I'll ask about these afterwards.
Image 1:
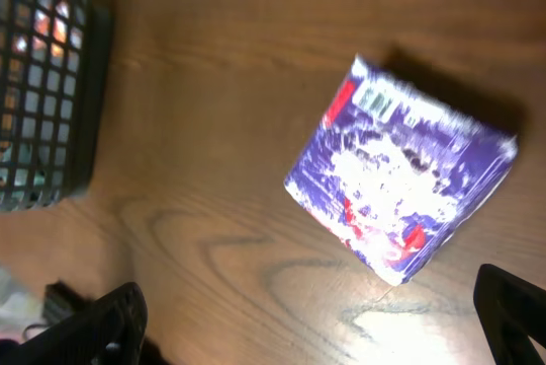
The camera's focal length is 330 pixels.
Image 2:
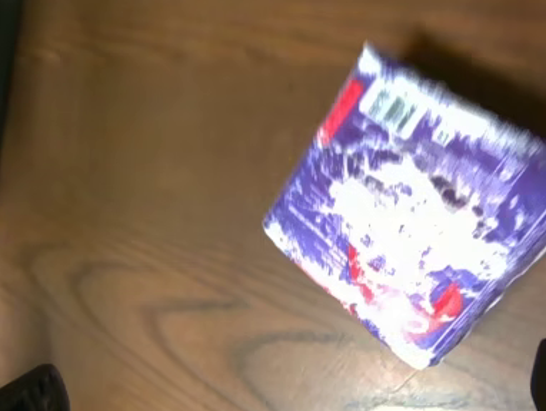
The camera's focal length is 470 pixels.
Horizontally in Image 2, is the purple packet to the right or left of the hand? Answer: right
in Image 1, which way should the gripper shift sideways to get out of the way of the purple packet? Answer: left
